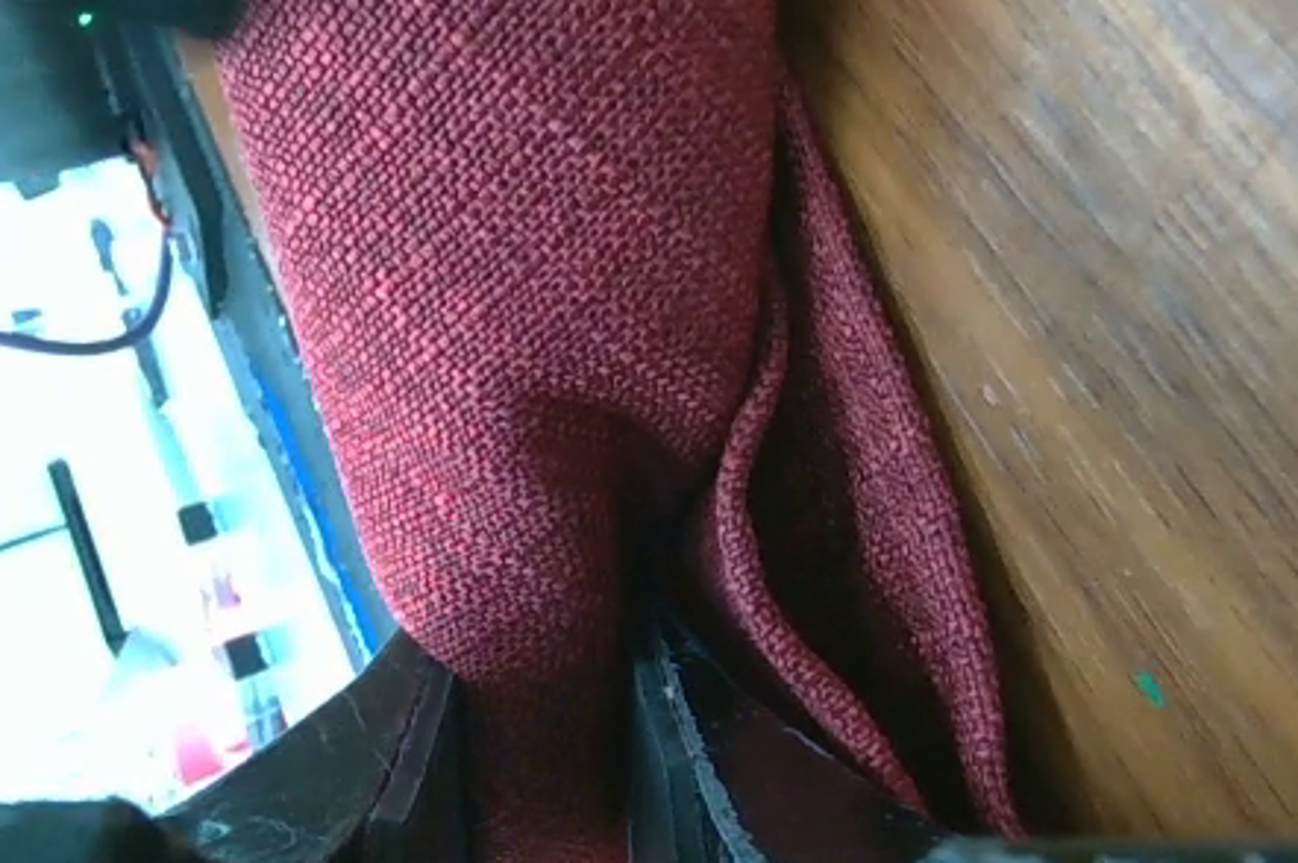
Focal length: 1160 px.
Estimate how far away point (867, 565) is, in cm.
10.3
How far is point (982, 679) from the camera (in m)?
0.093
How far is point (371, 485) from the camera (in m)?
0.110
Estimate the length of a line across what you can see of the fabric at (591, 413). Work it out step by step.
Real size ≈ 5.2 cm
Endpoints: (342, 471), (894, 343)
Size in the image = √((894 - 342)² + (471 - 343)²) = 567 px
